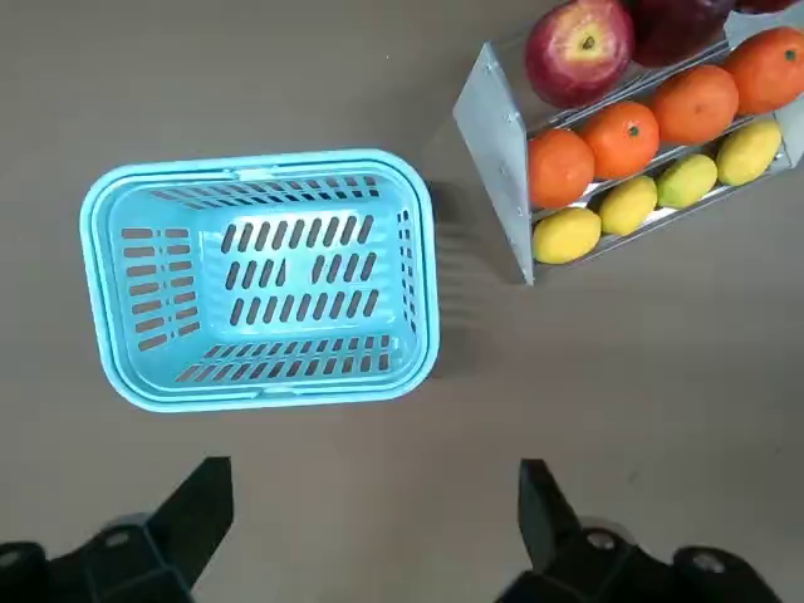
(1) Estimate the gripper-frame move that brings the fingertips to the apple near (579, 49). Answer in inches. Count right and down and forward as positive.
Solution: (5.2, -8.4, 8.9)
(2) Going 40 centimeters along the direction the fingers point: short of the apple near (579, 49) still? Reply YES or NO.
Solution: NO
